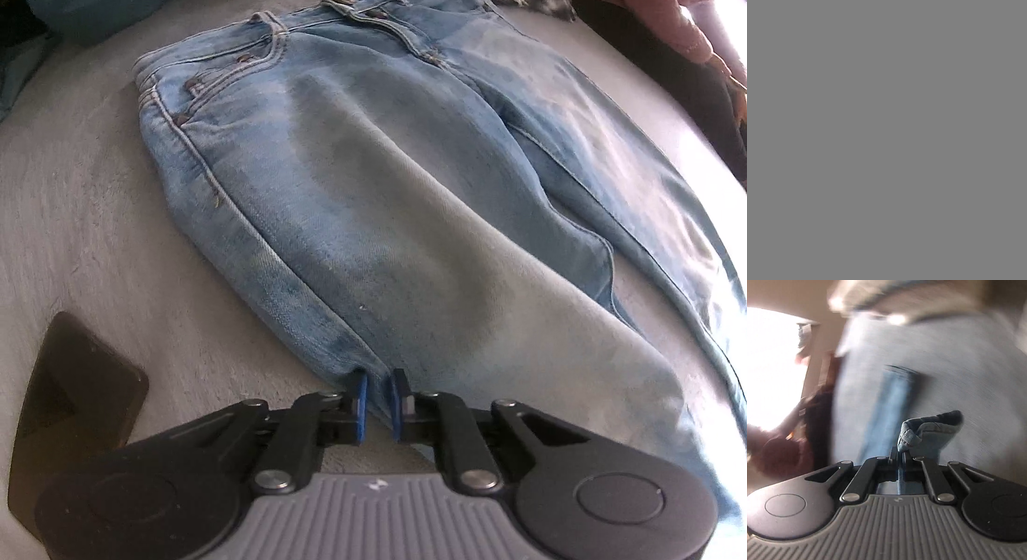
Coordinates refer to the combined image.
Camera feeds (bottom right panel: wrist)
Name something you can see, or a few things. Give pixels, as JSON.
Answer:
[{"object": "bright window", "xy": [762, 366]}, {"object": "jeans", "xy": [923, 430]}]

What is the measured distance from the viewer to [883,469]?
9.6cm

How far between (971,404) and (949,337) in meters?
0.159

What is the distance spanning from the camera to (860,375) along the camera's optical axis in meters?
0.618

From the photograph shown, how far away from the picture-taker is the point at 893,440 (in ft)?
1.373

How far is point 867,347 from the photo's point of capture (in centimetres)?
60.2

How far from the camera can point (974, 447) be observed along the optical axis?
9.73 inches

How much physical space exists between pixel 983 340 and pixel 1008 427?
16.6cm

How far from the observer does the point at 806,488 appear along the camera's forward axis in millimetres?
64

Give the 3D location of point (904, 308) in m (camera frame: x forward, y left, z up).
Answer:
(0.271, -0.032, 0.229)

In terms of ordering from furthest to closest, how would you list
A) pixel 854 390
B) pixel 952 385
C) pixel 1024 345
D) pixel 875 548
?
pixel 854 390, pixel 952 385, pixel 1024 345, pixel 875 548

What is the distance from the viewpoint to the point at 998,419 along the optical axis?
0.706ft

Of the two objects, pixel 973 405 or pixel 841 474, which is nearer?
pixel 841 474

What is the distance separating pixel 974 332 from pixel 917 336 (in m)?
0.167

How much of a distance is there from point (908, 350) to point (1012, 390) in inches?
11.41

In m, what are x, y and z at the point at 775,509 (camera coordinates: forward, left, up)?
(0.047, 0.047, -0.036)

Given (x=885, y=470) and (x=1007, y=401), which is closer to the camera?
(x=885, y=470)

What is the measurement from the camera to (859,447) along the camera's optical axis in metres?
0.563
